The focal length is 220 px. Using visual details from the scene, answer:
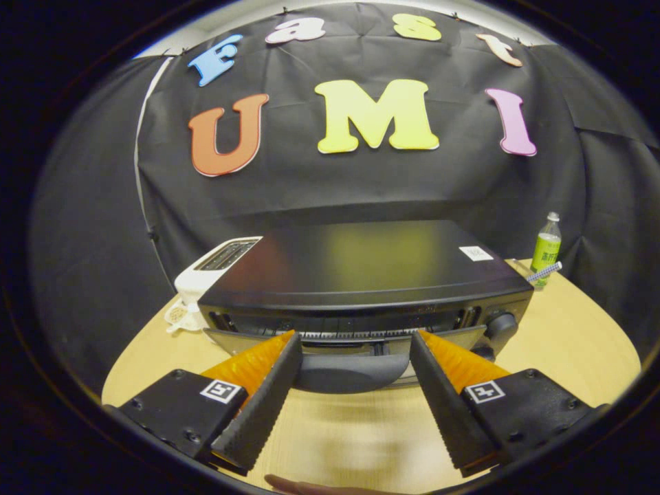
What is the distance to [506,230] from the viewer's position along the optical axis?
551mm

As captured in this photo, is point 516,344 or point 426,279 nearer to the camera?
point 426,279

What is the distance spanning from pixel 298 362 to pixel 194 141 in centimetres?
83.5

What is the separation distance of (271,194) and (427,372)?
628mm

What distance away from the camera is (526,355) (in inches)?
8.14

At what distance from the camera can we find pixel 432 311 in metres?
0.153

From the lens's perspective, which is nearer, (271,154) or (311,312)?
(311,312)

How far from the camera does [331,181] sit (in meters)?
0.590

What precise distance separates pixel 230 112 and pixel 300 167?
14.57 inches

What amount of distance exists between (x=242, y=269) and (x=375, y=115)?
57.9 centimetres

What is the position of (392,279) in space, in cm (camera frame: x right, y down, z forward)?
(5.5, 3.3, 19.1)

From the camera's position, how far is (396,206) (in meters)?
0.584

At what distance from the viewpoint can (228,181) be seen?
0.618m

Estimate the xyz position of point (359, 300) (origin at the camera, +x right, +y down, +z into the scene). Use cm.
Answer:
(2.3, 4.7, 16.8)

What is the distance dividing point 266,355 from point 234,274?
14.7cm

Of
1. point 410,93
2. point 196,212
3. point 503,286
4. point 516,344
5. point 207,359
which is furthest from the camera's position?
point 196,212

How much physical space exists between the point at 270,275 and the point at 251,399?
6.50 inches

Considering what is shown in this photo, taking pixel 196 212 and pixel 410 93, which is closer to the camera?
pixel 410 93

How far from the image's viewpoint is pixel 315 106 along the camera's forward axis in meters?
0.528

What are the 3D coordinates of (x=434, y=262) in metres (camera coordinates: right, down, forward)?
(0.106, 0.018, 0.210)

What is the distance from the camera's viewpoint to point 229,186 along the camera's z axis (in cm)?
62.4

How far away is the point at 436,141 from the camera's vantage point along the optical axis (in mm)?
507

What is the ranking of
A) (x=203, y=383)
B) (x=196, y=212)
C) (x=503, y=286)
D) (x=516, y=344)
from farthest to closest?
(x=196, y=212) → (x=516, y=344) → (x=503, y=286) → (x=203, y=383)
